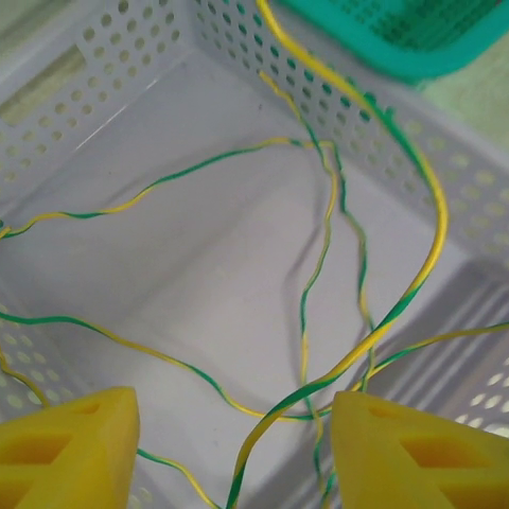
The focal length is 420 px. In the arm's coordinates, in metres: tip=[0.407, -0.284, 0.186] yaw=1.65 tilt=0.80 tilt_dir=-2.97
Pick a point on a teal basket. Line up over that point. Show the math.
Teal basket: at (411, 39)
Where the gripper would land: (259, 409)
Offset right in the image ≈ 0.120 m
Offset up in the image ≈ 0.264 m
Image right, in the arm's axes = (cos(yaw), sin(yaw)) = (cos(1.65), sin(1.65)) = (-0.079, 0.997)
Image up, in the arm's axes = (-sin(yaw), cos(yaw)) = (-0.997, -0.079)
Move = offset right × image right + offset up × image up = 0.120 × (-0.079, 0.997) + 0.264 × (-0.997, -0.079) = (-0.273, 0.099) m
New position = tip + move = (0.407, -0.284) + (-0.273, 0.099) = (0.134, -0.185) m
Distance to move = √((-0.273)² + 0.099²) = 0.290 m
Already lined up (within 0.02 m)? 0.290 ≥ 0.02, so no
